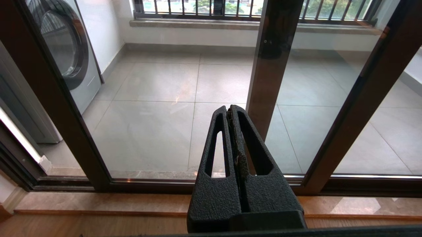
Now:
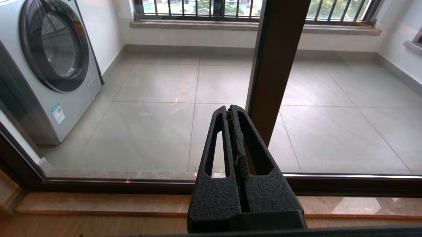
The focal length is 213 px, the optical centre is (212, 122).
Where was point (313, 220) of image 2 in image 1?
[313, 220]
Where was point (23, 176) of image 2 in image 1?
[22, 175]
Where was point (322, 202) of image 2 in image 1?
[322, 202]
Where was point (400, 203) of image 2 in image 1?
[400, 203]
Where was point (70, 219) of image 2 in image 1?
[69, 218]
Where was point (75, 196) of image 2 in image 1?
[75, 195]
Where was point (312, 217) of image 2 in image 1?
[312, 217]
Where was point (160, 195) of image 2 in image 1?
[160, 194]
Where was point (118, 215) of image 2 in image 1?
[118, 214]
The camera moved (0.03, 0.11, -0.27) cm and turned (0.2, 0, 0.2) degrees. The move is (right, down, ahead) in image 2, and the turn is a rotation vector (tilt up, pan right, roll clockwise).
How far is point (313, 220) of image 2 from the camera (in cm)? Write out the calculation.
In image 1: (313, 220)
Lens distortion: small
With the camera's turn undone = (313, 220) rotated by (-0.2, 0, -0.2) degrees = (314, 221)
Shift in x = 314 − 313 = 1 px, too small to triangulate
Estimated depth ≈ 93.5 cm
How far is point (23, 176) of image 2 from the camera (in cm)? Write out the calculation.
In image 1: (22, 175)
Lens distortion: small
With the camera's turn undone = (22, 175) rotated by (-0.2, 0, -0.2) degrees = (22, 176)
Shift in x = 22 − 23 = -1 px, too small to triangulate
Estimated depth ≈ 86.4 cm
